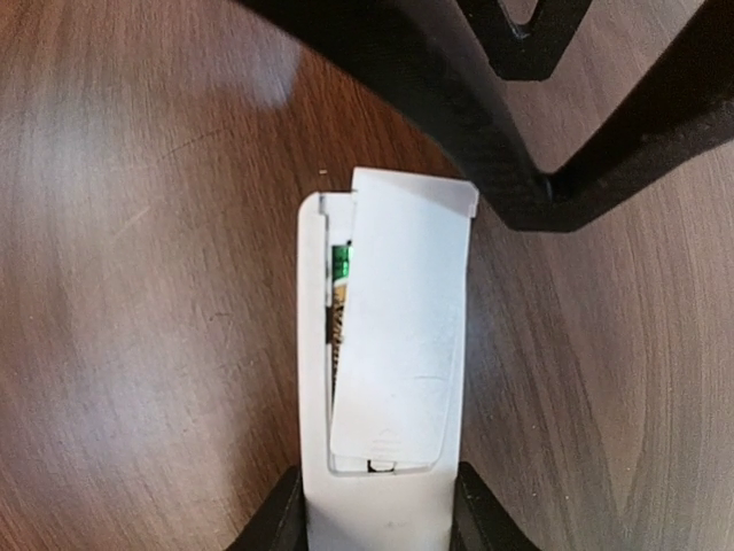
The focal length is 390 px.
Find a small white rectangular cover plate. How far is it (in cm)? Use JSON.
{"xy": [401, 361], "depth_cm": 7.7}
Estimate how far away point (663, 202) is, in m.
0.118
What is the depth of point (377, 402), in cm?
7.6
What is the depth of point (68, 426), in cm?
8.3
